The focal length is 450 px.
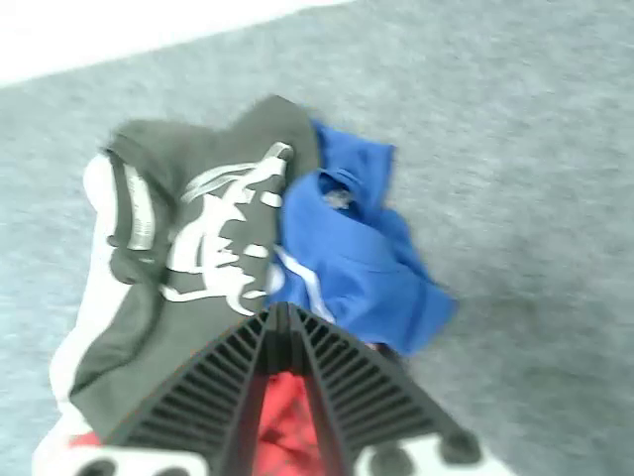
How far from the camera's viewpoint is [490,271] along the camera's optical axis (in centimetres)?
28.4

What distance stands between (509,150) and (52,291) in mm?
373

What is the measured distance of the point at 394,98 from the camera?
1.185ft

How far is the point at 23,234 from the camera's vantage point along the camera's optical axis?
15.97 inches

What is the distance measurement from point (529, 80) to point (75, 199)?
392mm

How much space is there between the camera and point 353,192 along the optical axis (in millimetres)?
306

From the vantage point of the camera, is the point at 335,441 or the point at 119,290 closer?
the point at 335,441

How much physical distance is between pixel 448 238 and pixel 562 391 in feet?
0.360

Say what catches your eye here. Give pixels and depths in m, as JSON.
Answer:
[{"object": "blue shirt", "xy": [347, 258], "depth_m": 0.246}, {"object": "red shirt", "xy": [282, 427], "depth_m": 0.258}]

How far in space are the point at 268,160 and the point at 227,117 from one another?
10.8 cm

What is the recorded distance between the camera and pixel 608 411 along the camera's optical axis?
237mm

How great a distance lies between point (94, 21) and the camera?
45.6cm

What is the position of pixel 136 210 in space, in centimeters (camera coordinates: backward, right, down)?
(-32.8, -13.1, -2.1)

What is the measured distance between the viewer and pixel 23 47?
0.485 metres

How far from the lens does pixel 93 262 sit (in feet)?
1.212

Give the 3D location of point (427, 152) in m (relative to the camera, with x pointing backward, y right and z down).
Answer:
(-0.333, 0.083, -0.065)

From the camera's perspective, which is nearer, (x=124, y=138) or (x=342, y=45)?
(x=124, y=138)

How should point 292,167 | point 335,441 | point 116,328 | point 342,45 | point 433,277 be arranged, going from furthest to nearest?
point 342,45, point 292,167, point 433,277, point 116,328, point 335,441
